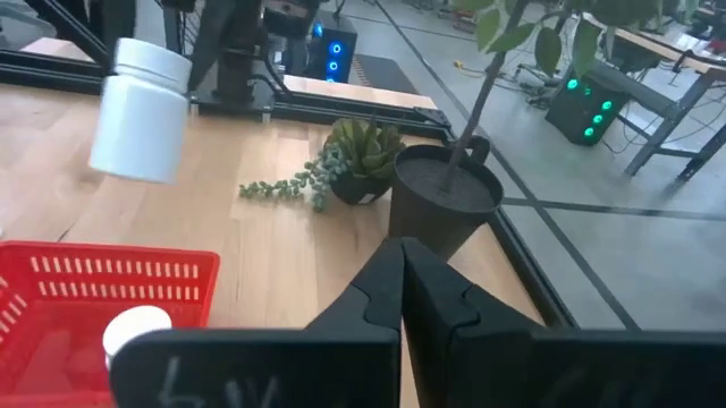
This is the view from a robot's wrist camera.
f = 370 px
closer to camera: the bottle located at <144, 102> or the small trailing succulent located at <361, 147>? the bottle
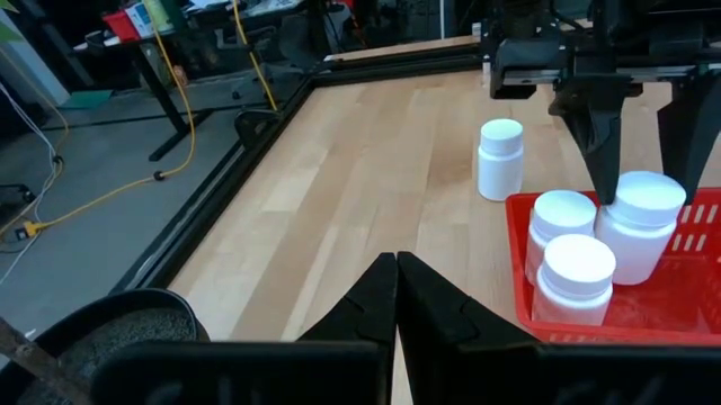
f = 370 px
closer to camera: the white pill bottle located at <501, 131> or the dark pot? the dark pot
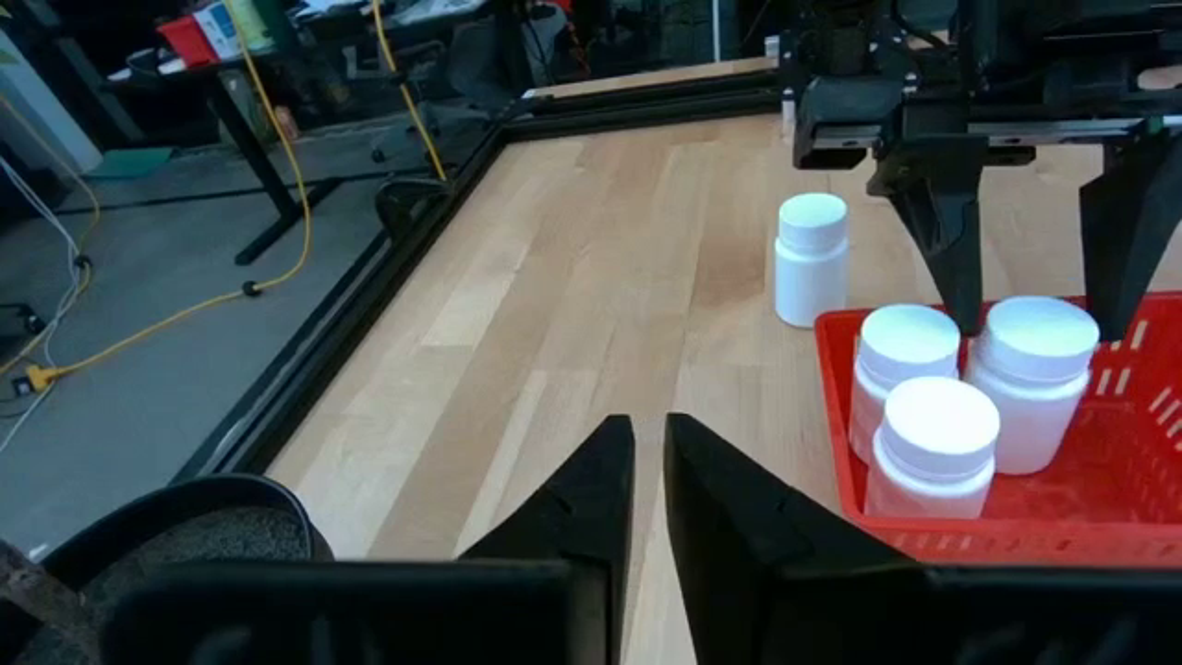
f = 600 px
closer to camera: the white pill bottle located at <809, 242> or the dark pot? the dark pot
